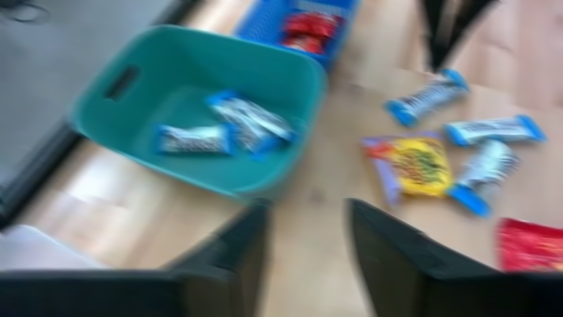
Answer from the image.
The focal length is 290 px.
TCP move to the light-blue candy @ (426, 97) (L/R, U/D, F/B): right: 146 mm, up: 15 mm, forward: 222 mm
